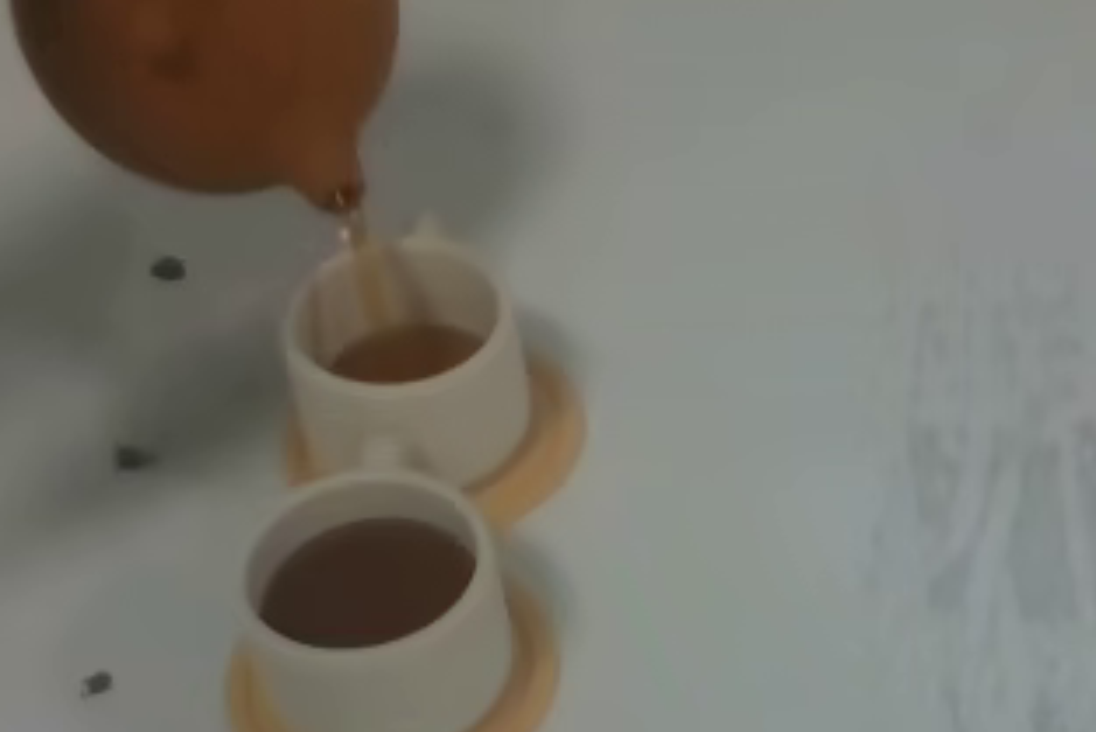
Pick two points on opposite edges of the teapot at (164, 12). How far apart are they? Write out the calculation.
Real size ≈ 7.3 cm
Opposite edges: (12, 12), (397, 12)
Size in pixels = 397 - 12 = 385 px
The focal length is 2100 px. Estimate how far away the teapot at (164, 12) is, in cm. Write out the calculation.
Distance from the camera = focal length * real size / size in pixels = 2100 * 7.3 / 385 = 39.8 cm
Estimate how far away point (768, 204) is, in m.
0.569
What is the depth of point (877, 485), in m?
0.497
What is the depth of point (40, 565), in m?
0.506
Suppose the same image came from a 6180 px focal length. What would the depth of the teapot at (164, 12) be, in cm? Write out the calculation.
Distance from the camera = focal length * real size / size in pixels = 6180 * 7.3 / 385 = 117.2 cm
